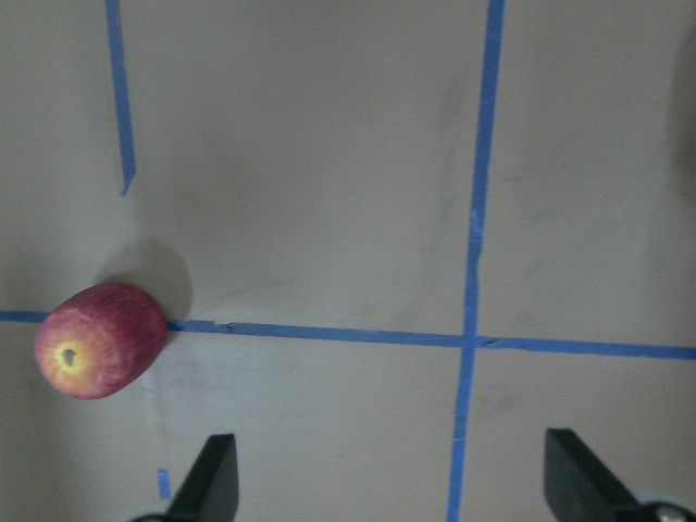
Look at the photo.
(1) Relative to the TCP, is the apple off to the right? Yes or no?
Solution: no
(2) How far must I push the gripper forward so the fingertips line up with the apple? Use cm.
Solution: 16.8 cm
